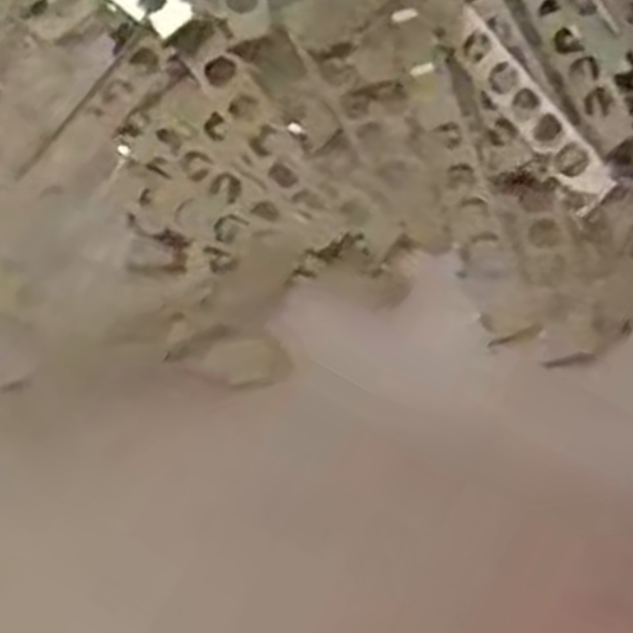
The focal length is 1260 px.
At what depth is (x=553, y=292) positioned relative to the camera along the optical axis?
472 mm

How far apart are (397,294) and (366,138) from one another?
0.220ft

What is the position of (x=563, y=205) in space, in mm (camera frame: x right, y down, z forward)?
(95, -43, 477)

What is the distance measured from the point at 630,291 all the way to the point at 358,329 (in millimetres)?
105

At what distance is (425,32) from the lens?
20.19 inches

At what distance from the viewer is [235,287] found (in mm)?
488

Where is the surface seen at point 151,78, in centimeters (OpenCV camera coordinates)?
(-6.6, -9.6, 50.5)

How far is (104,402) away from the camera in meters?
0.49

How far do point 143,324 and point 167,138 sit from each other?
7.5cm

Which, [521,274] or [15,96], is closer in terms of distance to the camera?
[521,274]

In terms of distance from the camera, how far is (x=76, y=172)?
495 millimetres

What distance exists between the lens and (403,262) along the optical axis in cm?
48.5

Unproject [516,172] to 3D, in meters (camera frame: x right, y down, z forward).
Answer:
(0.078, -0.056, 0.485)

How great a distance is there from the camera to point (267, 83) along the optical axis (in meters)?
0.50

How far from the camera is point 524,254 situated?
1.568 ft

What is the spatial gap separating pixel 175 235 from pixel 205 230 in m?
0.01

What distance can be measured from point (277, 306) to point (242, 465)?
2.47 inches

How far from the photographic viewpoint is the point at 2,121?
0.52 m
